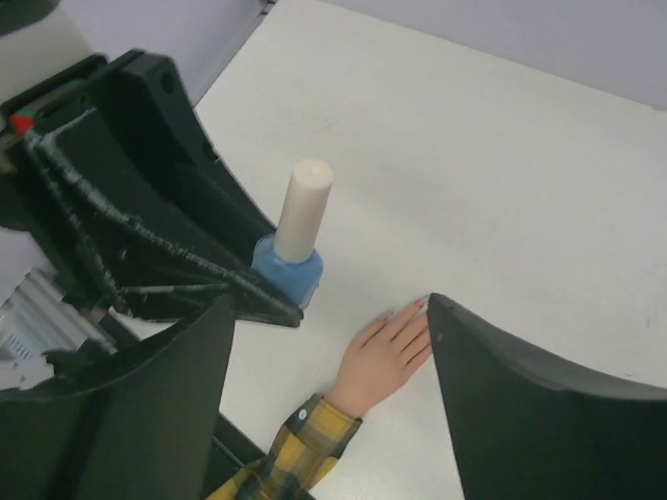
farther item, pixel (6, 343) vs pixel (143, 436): pixel (6, 343)
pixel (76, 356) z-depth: 56.5 cm
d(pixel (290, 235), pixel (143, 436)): 9.1 cm
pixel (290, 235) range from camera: 15.8 cm
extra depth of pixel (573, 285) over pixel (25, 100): 38.7 cm
